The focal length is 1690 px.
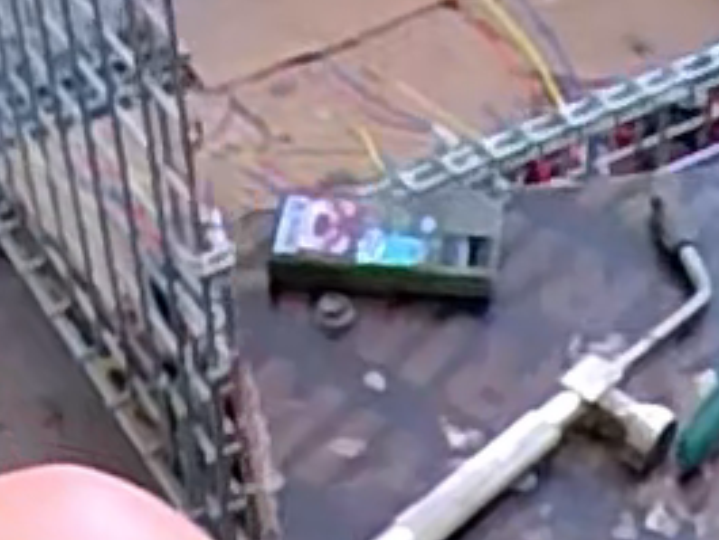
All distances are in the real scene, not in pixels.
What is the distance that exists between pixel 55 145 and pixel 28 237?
17.3 centimetres

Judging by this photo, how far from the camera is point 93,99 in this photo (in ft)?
3.050

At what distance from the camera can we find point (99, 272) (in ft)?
3.578

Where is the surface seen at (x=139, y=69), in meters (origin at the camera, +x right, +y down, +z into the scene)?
(-0.109, -0.100, 0.840)

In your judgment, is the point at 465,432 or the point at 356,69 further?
the point at 356,69

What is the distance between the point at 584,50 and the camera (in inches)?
56.59

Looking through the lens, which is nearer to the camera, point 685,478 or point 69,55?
point 685,478

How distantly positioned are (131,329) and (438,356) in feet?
1.928

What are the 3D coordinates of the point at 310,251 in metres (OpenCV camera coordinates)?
(-0.015, -0.006, 0.508)

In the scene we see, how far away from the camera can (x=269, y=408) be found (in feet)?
1.555

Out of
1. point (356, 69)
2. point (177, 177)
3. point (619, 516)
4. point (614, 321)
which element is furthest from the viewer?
point (356, 69)

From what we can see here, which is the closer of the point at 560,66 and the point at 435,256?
the point at 435,256

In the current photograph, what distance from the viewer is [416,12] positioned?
4.503 ft

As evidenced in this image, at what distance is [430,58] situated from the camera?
4.245 feet

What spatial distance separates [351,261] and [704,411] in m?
0.113

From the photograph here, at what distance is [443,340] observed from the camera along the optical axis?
1.619ft

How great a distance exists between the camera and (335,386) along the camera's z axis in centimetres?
47.8

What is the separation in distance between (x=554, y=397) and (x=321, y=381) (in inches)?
2.65

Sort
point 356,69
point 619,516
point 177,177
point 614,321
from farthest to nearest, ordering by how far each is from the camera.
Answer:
point 356,69 > point 177,177 > point 614,321 > point 619,516

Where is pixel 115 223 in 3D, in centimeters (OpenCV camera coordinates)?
(-14.4, -2.7, 100.1)

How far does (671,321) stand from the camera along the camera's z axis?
0.488 m

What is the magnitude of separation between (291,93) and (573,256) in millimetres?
828

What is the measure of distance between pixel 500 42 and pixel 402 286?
0.839 meters
